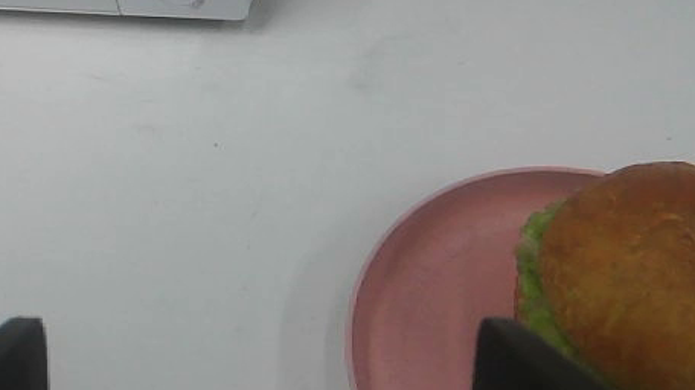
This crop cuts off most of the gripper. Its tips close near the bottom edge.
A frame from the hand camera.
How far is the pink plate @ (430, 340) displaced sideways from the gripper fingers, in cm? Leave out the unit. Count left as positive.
-8.7
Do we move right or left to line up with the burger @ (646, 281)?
right
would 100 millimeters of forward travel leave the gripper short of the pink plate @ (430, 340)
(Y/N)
Y
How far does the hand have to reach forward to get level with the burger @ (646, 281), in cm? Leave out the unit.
14.7
